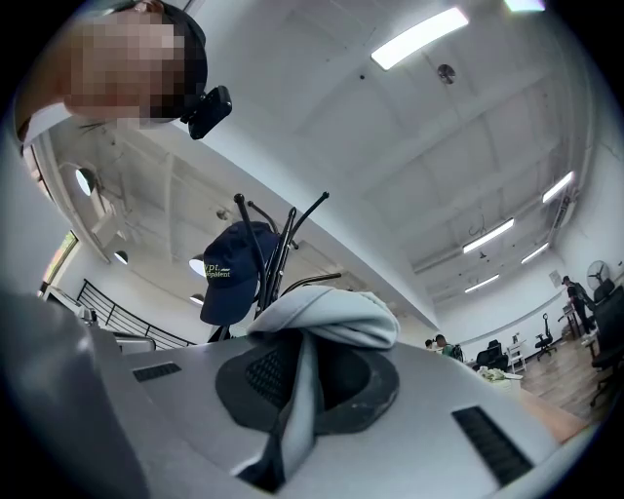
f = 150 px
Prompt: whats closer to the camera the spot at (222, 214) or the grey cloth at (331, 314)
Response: the grey cloth at (331, 314)

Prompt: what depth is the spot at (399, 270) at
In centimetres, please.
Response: ~230.3 cm

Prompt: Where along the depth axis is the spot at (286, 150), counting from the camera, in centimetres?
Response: ~142.7 cm

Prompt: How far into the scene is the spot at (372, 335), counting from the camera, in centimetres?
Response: ~7.9 cm

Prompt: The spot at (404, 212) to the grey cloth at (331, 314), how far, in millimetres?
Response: ~3123 mm

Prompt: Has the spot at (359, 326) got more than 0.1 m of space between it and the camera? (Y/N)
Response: N

